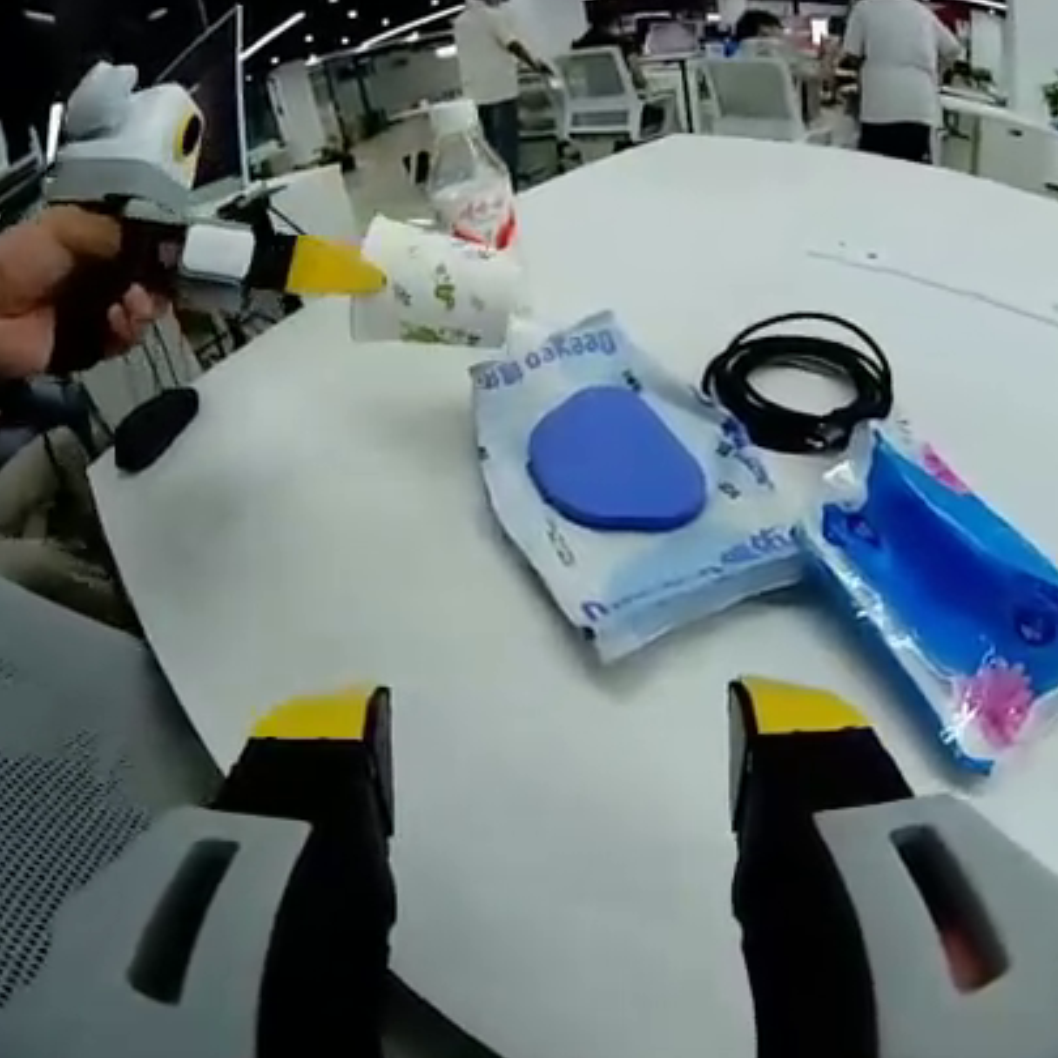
<question>Gust hitting the blue tissue pack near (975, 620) on its outward-facing side: would it move left or right in the photo?
A) right
B) left</question>
<answer>B</answer>
<question>To stretch a string straight from the camera to one object, which needs the shorter string, the paper cup or the blue tissue pack?
A) the blue tissue pack
B) the paper cup</question>
<answer>A</answer>
<question>To push the blue tissue pack off the farther of the photo's left and right edges, which side of it do I poke, left or right?
A) left
B) right</question>
<answer>B</answer>
<question>Which of the paper cup or the blue tissue pack would a wiper moving upward from the image's bottom border reach sooner?
A) the blue tissue pack
B) the paper cup</question>
<answer>A</answer>
